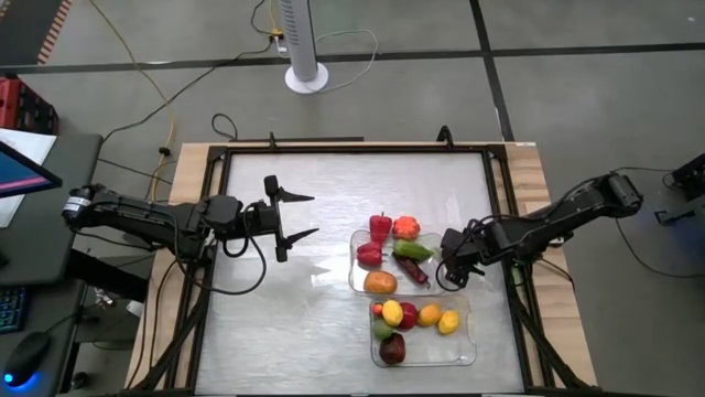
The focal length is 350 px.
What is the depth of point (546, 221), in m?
0.71
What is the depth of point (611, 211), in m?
0.69
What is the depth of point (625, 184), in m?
0.70
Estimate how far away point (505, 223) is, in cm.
74.5
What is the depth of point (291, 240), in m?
0.73
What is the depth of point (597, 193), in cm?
68.2
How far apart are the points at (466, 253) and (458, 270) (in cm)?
13.0
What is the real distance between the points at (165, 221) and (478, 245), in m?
0.67
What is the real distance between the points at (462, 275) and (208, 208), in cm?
61.7
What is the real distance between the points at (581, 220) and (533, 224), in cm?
14.8
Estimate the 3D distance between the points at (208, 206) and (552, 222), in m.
0.67
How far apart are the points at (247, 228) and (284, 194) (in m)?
0.10
